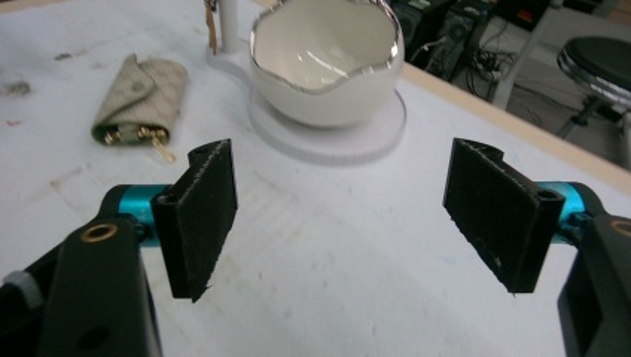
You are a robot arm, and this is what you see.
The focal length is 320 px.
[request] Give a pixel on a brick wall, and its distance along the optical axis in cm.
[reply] I can't spot any brick wall.
[request] Where in the image do you see the glossy white egg-shaped ceramic bowl, and how far from the camera (in cm)?
[reply] 328,63, 33.2 centimetres
